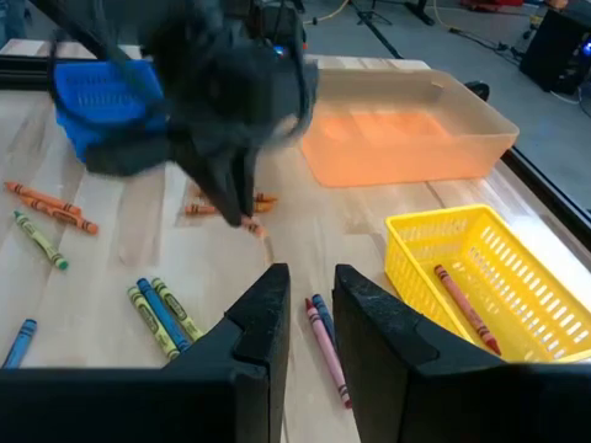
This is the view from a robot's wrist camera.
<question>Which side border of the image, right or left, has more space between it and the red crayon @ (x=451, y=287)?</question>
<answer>left</answer>
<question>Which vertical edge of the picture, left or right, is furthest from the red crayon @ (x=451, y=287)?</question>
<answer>left</answer>
